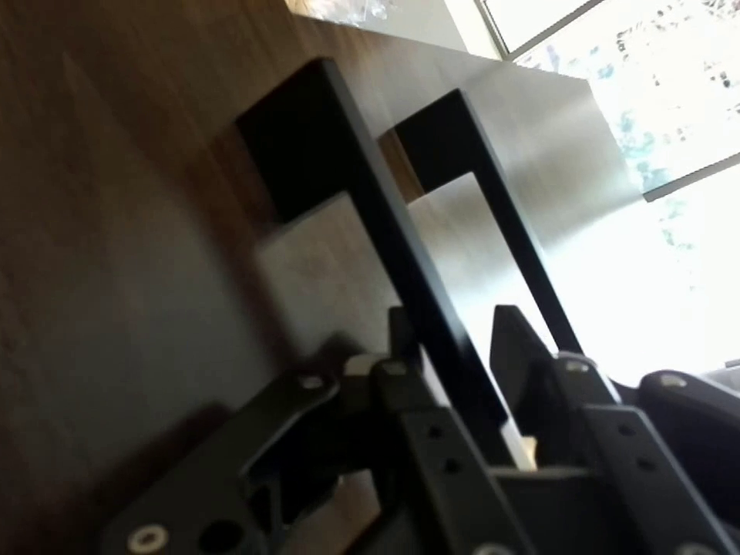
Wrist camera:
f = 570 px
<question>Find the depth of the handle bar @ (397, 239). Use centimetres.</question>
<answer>Approximately 14.3 centimetres</answer>
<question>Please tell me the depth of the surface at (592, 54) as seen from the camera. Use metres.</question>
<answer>Approximately 2.668 metres</answer>
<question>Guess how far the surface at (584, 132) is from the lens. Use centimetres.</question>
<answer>Approximately 56.3 centimetres</answer>
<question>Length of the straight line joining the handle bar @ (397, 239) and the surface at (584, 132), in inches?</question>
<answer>Approximately 19.1 inches</answer>
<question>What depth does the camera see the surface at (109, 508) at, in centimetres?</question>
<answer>Approximately 10.1 centimetres</answer>
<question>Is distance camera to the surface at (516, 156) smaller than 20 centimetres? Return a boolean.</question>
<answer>False</answer>
